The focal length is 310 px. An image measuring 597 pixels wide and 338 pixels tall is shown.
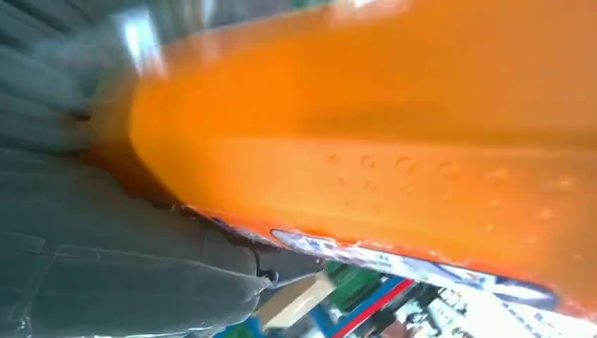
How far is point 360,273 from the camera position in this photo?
2.197m

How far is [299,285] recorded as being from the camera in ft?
2.821

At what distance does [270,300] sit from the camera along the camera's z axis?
82.4 centimetres

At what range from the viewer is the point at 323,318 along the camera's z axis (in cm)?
220.4

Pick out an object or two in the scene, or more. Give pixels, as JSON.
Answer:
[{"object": "grey palm", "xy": [106, 267]}]
